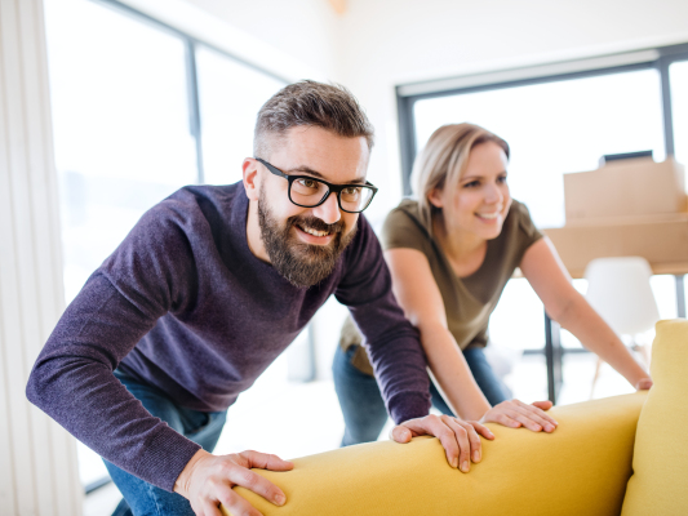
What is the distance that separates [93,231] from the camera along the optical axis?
94.5 inches

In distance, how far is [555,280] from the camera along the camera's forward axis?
1.53m

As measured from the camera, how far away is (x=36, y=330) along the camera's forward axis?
1770mm

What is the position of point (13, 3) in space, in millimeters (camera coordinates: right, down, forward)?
(-1087, -838, 1726)

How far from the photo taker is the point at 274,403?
366 cm

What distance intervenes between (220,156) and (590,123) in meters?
2.79

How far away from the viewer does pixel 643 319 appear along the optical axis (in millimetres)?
2770

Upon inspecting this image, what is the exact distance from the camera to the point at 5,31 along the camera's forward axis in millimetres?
1703

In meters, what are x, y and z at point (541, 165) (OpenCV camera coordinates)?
(1.56, -0.73, 4.17)

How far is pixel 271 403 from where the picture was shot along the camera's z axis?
12.0ft

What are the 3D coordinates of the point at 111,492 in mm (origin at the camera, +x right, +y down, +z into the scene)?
(-1044, 1052, 2361)

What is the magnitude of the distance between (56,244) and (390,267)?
3.98 ft

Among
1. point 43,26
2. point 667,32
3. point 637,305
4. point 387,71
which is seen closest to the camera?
point 43,26

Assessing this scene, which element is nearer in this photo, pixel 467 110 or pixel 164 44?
pixel 164 44

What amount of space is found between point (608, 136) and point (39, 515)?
4.17 meters

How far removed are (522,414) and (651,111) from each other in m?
3.76

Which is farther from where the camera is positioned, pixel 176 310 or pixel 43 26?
pixel 43 26

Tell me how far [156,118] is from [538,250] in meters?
2.12

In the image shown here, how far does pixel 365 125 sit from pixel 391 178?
3.24m

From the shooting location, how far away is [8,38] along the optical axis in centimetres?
171

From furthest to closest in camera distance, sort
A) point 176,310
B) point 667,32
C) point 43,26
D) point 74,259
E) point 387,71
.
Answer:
point 387,71, point 667,32, point 74,259, point 43,26, point 176,310

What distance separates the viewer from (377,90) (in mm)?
4228

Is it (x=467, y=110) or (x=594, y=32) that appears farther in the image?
(x=467, y=110)
